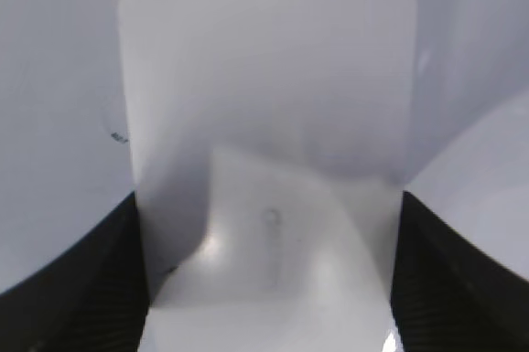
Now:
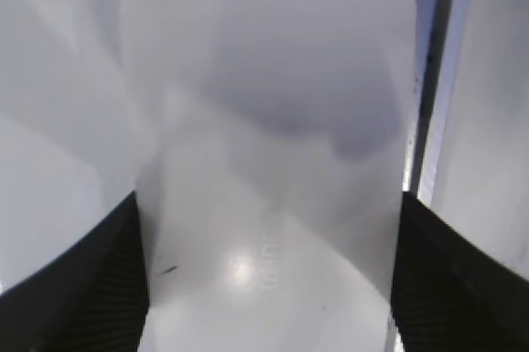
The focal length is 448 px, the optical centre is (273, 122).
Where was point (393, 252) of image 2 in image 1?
on the gripper
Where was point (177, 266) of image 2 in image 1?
moved
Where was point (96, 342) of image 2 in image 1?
on the gripper
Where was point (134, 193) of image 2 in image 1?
on the gripper
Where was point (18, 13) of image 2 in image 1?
out of view
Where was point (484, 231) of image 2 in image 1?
out of view
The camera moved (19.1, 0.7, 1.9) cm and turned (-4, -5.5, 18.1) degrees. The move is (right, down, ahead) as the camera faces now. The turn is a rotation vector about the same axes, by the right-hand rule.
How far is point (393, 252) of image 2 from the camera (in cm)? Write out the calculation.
Same point in image 1: it moves with the camera, so can't triangulate
Estimated depth ≈ 10.8 cm
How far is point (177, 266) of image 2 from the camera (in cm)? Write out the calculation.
Same point in image 1: it moved, so can't triangulate
Estimated depth ≈ 11.3 cm
